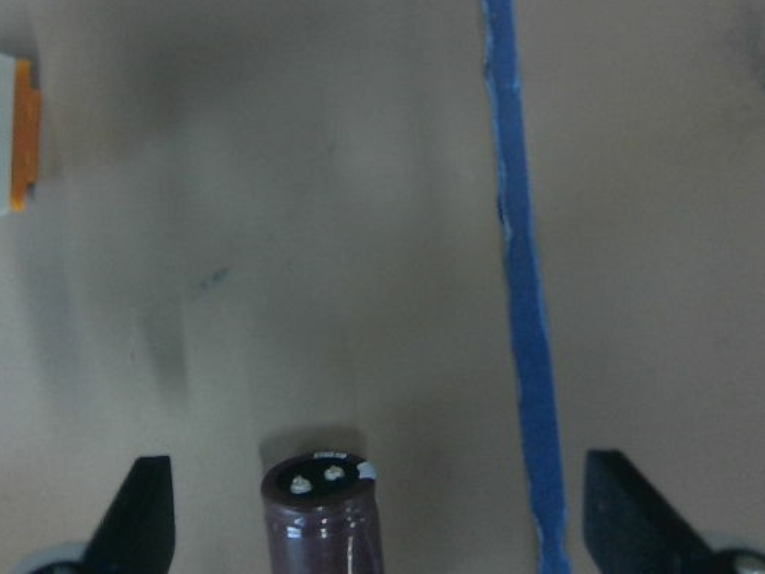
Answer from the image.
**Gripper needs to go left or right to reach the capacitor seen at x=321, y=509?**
Left

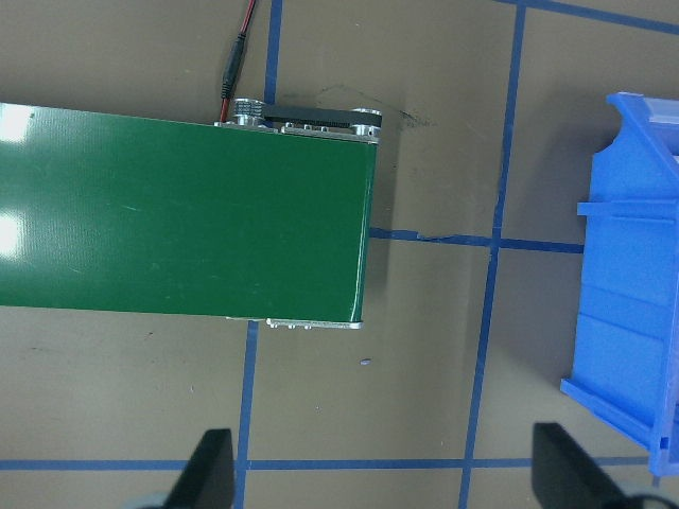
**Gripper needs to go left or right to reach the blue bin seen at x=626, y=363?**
Right

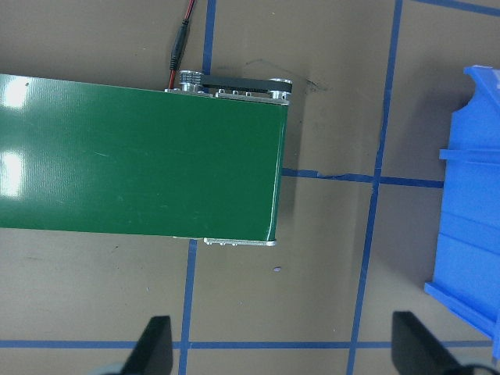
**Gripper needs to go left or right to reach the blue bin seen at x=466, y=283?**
Right

